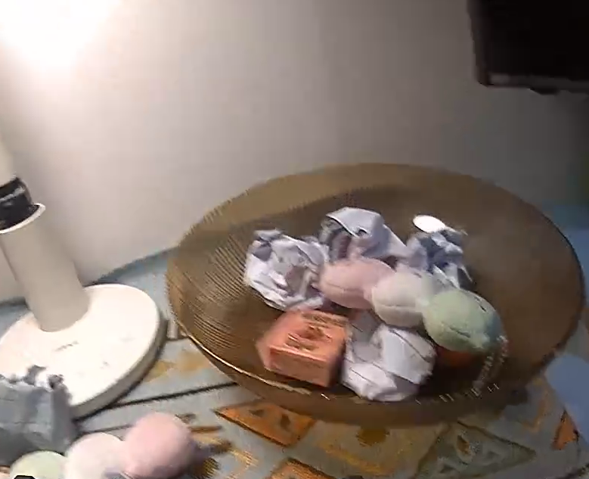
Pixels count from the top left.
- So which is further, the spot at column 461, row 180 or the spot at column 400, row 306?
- The spot at column 461, row 180
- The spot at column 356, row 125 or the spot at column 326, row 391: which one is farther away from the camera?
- The spot at column 356, row 125
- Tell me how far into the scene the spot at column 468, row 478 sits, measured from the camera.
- 21.7 cm
